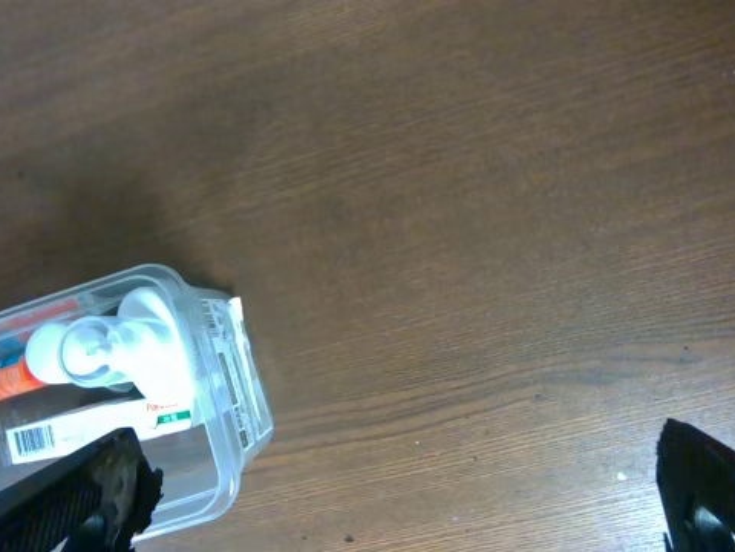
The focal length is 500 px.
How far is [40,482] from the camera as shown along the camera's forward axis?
72mm

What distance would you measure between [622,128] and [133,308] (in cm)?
31.8

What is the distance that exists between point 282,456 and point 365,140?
0.23m

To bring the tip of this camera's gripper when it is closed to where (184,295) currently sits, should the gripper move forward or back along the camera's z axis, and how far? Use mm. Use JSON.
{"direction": "forward", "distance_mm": 168}

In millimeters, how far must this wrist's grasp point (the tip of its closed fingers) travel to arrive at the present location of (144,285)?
205

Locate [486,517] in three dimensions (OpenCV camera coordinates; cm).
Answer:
(7.8, 15.8, 32.3)

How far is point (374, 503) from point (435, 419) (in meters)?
0.07

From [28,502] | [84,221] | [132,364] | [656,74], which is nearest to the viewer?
[28,502]

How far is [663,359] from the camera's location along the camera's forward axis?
312 mm

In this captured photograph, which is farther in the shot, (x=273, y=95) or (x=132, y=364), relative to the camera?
(x=273, y=95)

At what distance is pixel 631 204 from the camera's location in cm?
31.9

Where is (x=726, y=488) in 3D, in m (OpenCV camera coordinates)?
(0.051, 0.030, 0.069)

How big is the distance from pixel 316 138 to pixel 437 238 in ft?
0.36

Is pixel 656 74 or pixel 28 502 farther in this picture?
pixel 656 74

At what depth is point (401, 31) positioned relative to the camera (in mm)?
348

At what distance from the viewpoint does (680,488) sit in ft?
0.26

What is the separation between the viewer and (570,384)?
32.0 centimetres

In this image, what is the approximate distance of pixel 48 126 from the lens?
383mm

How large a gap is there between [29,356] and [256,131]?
20.1 cm

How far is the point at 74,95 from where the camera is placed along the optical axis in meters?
0.38

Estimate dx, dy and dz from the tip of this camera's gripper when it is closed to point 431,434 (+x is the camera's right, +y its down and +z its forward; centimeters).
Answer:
(4.0, 7.1, 23.6)

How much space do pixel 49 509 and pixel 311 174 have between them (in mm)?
302

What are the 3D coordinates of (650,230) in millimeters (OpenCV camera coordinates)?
(184, -30, 317)

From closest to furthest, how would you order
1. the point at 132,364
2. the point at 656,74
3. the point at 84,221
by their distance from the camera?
the point at 132,364
the point at 656,74
the point at 84,221

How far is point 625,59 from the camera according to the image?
1.065 ft

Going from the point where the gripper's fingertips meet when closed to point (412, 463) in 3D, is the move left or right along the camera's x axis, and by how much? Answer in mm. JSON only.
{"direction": "right", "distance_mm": 28}

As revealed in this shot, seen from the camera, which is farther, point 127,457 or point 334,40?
point 334,40
